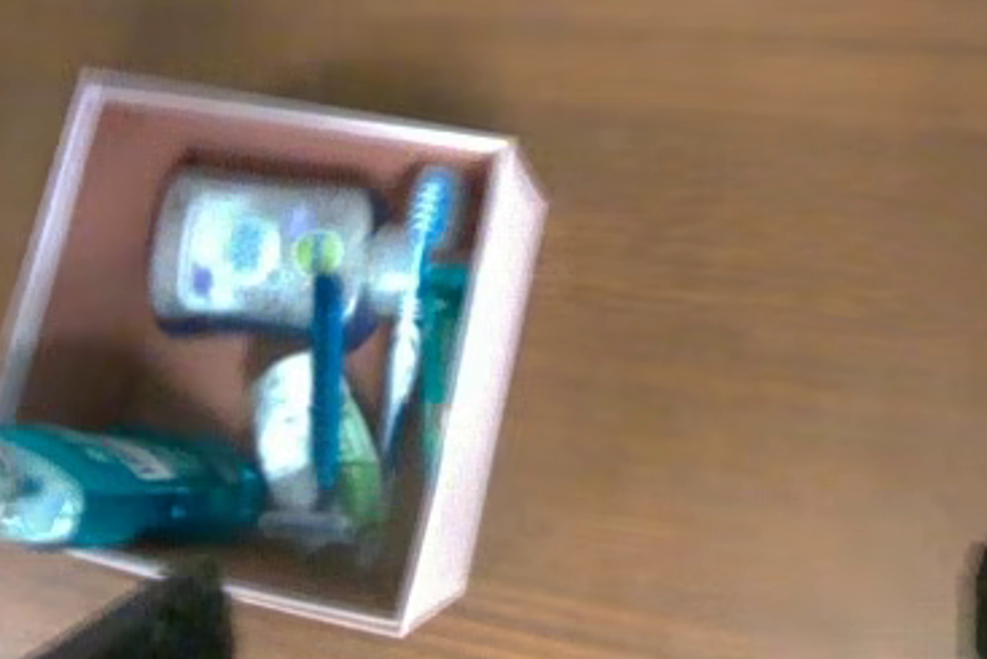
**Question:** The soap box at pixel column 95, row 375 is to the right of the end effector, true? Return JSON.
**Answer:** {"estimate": false}

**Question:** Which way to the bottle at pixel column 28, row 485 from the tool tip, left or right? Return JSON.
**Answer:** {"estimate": "left"}

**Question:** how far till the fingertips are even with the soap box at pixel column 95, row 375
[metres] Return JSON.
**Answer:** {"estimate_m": 0.283}

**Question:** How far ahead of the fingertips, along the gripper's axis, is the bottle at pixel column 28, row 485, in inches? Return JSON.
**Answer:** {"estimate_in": 6.7}

